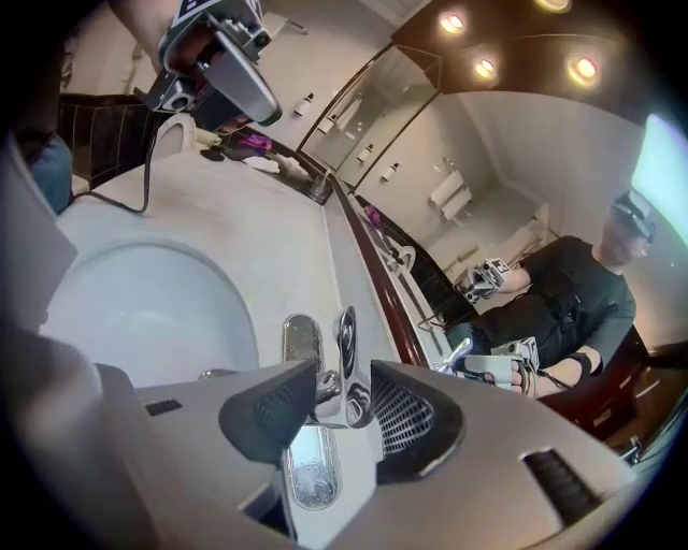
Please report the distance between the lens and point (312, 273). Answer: Point (312, 273) sits about 0.373m away.
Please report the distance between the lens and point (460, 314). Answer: Point (460, 314) sits about 1.874m away.
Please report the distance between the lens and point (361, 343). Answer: Point (361, 343) sits about 0.260m away.
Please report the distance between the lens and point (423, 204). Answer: Point (423, 204) sits about 1.394m away.
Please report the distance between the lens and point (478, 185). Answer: Point (478, 185) sits about 1.250m away.
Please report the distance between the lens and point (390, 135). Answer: Point (390, 135) sits about 0.987m away.
